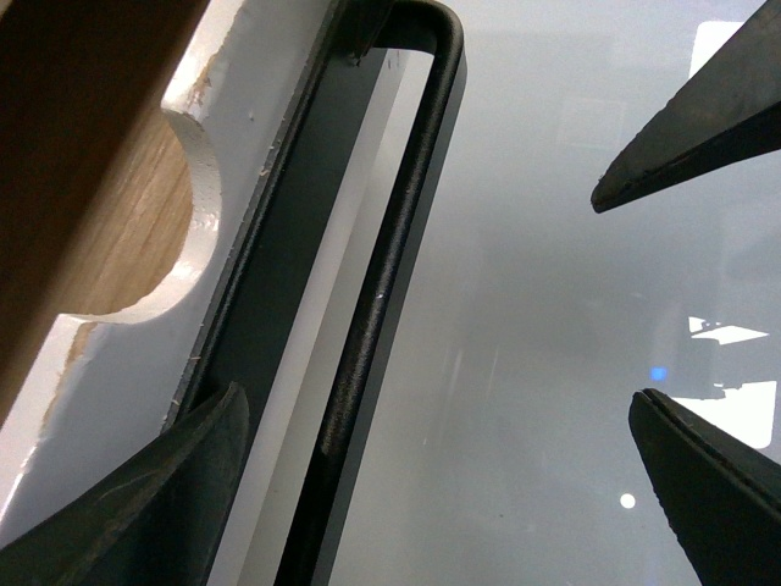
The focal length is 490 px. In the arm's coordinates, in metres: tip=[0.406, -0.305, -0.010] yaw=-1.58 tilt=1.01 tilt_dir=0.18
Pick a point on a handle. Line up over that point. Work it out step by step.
Handle: at (380, 281)
Going straight down, the gripper lands at: (497, 482)
Error right in the image ≈ -0.007 m
Error up in the image ≈ 0.022 m
Image right, in the arm's axes = (cos(yaw), sin(yaw)) = (cos(-1.58), sin(-1.58)) = (-0.009, -1.000)
Image up, in the arm's axes = (-sin(yaw), cos(yaw)) = (1.000, -0.009)
Move = error right × image right + error up × image up = -0.007 × (-0.009, -1.000) + 0.022 × (1.000, -0.009) = (0.022, 0.007) m
New position = tip + move = (0.406, -0.305) + (0.022, 0.007) = (0.428, -0.298) m
Length of the move = √(0.022² + 0.007²) = 0.023 m
Already lined up (within 0.02 m)? 0.023 ≥ 0.02, so no
